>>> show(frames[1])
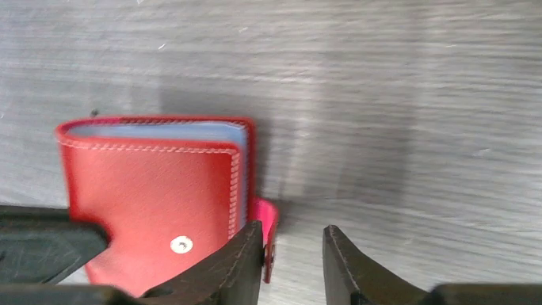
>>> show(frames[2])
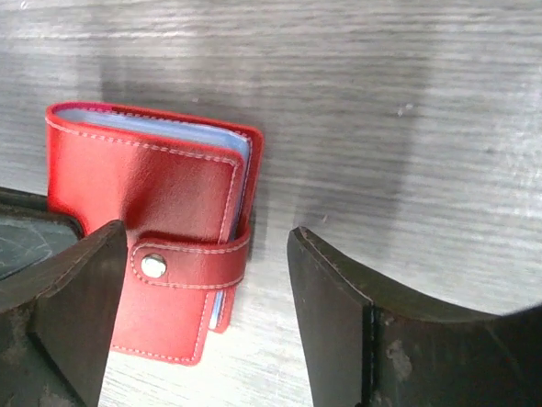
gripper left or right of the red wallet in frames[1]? right
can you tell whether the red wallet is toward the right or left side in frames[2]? left
